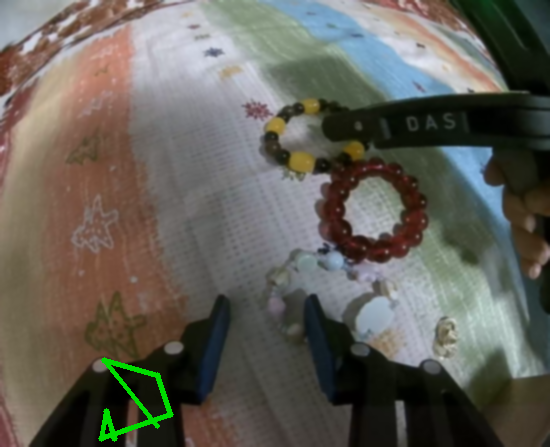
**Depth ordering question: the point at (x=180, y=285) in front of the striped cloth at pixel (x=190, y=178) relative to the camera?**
Yes.

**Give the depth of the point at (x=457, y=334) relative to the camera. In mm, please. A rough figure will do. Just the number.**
113

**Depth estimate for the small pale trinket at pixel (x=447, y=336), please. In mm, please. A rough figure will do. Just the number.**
112

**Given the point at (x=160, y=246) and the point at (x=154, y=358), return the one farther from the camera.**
point at (x=160, y=246)

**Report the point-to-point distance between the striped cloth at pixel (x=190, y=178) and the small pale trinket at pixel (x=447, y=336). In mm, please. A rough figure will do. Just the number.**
184

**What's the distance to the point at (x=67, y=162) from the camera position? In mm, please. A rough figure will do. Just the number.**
142

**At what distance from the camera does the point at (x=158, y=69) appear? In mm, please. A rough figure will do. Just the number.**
194

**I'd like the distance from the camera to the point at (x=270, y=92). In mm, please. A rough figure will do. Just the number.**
181

